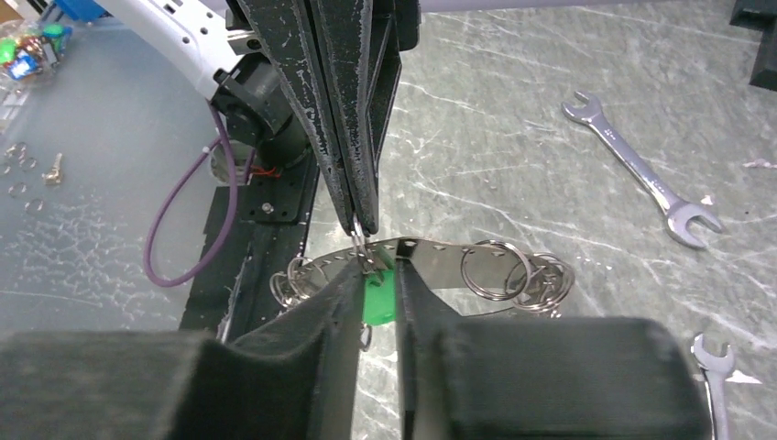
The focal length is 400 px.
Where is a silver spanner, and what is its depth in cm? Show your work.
Position in the image: (681, 211)
Opposite edges: (575, 107), (688, 222)
Span in the image = √((688 - 575)² + (222 - 107)²) = 161 px
Physical span ≈ 18.1 cm
Depth = focal length × physical span / span in the image = 400 × 18.1 / 161 = 45.0 cm
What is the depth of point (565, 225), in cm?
42.6
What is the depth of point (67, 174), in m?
0.538
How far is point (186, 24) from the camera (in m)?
0.348
